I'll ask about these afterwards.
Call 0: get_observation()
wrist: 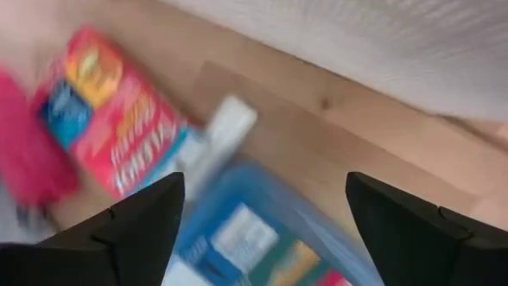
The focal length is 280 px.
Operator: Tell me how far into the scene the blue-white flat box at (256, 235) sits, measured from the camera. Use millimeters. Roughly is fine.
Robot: I'd estimate 174mm.
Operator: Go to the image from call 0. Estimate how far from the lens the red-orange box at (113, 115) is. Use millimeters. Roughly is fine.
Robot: Close to 192mm.
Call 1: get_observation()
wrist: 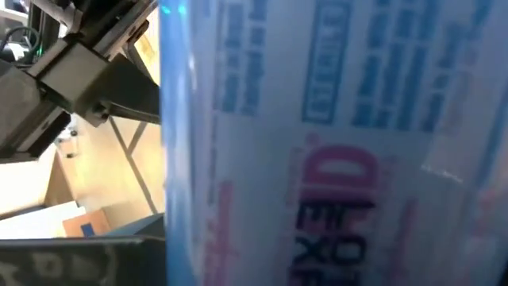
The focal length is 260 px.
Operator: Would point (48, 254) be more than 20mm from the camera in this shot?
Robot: Yes.
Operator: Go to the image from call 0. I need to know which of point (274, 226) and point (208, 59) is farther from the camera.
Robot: Probably point (208, 59).
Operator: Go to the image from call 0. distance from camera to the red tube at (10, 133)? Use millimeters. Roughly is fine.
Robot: 194mm from the camera.
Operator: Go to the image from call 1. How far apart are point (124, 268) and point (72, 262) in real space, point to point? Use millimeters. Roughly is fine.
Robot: Straight line: 6mm.
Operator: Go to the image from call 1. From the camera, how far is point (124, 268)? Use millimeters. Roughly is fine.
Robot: I'd estimate 35mm.
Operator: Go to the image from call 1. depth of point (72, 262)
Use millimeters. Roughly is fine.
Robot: 33mm.
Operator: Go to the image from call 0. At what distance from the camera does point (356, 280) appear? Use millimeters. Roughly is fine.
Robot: Roughly 169mm.
